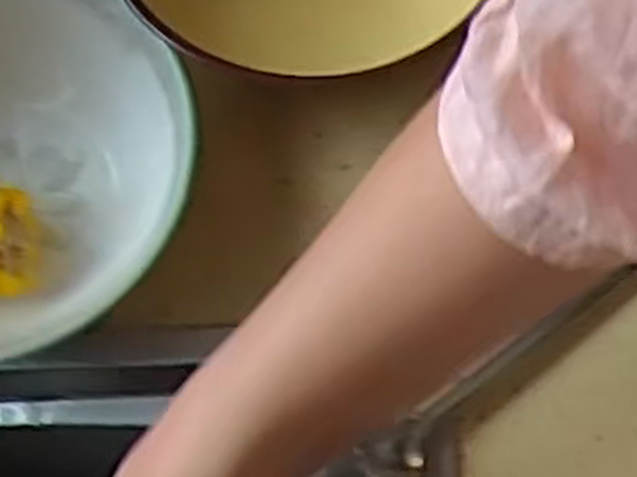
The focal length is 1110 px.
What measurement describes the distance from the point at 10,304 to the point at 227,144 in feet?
0.36

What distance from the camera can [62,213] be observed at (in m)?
0.49

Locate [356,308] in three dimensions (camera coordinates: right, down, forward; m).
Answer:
(0.011, 0.020, 0.322)

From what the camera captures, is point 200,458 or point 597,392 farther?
point 597,392

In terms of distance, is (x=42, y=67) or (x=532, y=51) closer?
(x=532, y=51)

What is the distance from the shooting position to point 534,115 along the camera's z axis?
0.946ft

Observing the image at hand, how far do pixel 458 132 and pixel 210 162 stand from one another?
194 mm

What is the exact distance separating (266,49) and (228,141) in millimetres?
71

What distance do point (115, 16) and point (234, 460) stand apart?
212 mm

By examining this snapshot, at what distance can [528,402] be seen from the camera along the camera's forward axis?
18.33 inches

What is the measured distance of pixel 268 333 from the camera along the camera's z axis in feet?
1.08

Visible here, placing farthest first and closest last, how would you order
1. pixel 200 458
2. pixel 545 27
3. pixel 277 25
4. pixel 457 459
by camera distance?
pixel 277 25 > pixel 457 459 > pixel 200 458 > pixel 545 27

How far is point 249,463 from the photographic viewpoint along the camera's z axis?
1.095ft

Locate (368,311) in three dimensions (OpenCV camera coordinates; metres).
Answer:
(0.015, 0.021, 0.322)

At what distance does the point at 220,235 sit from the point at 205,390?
15.8 cm

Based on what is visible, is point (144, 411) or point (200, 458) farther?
point (144, 411)

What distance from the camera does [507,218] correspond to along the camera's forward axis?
31.0 cm

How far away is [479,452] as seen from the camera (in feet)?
1.51

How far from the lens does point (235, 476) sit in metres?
0.33

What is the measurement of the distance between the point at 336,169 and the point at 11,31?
0.15 m

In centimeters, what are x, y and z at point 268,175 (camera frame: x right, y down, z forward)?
(-2.2, -2.8, 49.2)

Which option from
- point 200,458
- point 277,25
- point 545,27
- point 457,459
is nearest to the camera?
point 545,27

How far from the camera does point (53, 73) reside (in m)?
0.48
